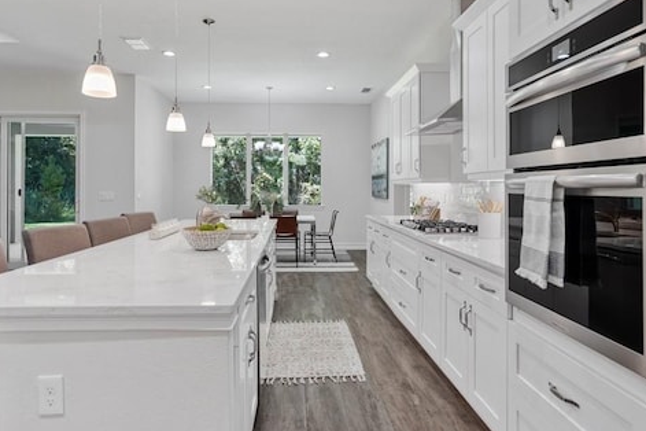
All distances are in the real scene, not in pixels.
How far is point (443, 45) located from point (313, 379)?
339cm

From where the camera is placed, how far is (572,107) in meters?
1.35

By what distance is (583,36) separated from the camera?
1.29 meters

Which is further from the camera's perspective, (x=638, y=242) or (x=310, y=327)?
(x=310, y=327)

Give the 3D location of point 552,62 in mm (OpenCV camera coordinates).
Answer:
(805, -543, 1453)

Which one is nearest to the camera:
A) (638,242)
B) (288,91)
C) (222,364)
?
(638,242)

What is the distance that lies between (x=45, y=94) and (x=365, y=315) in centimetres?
538

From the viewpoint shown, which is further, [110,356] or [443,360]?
[443,360]

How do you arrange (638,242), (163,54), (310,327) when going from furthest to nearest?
(163,54) → (310,327) → (638,242)

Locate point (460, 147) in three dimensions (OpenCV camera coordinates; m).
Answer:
(1.23, -0.62, 3.75)

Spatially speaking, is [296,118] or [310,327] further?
[296,118]

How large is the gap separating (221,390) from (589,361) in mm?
1149

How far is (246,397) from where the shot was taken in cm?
167

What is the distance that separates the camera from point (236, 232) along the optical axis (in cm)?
308

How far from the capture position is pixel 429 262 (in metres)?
2.87

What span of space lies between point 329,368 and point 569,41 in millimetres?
2316

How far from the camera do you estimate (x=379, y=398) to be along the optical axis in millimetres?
2477

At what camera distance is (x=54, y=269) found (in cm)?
174

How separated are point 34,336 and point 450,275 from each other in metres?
2.07

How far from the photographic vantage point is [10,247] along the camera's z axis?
5759mm

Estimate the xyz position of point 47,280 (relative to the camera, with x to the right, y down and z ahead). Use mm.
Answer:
(-1048, 245, 1530)

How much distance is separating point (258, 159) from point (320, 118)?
148cm

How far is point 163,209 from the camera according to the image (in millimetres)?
7365
